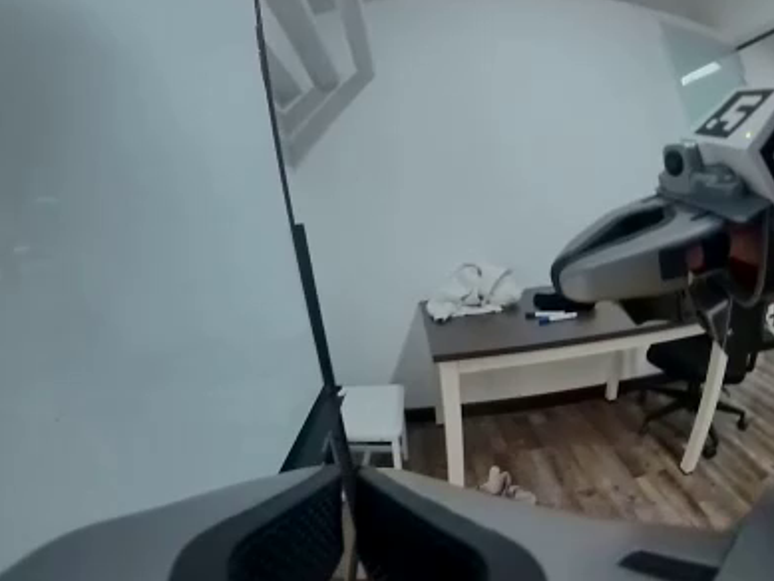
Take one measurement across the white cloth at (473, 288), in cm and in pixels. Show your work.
Physical size ≈ 37.4 cm
Edges: (434, 296), (515, 281)
Apparent size = √((515 − 434)² + (296 − 281)²) = 82 px
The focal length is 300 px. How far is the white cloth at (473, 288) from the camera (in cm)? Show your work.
Depth = focal length × physical size ÷ apparent size = 300 × 37.4 ÷ 82 = 136.8 cm
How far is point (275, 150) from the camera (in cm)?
48.7
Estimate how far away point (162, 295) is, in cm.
21.1
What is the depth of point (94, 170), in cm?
15.0
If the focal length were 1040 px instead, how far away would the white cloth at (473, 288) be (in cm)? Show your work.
Depth = focal length × physical size ÷ apparent size = 1040 × 37.4 ÷ 82 = 474.3 cm
